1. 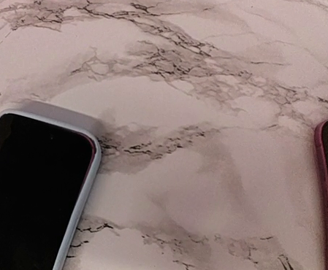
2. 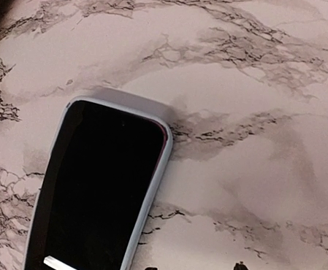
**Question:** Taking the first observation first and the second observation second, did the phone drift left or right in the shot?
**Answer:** right

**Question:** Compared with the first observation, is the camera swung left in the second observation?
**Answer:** yes

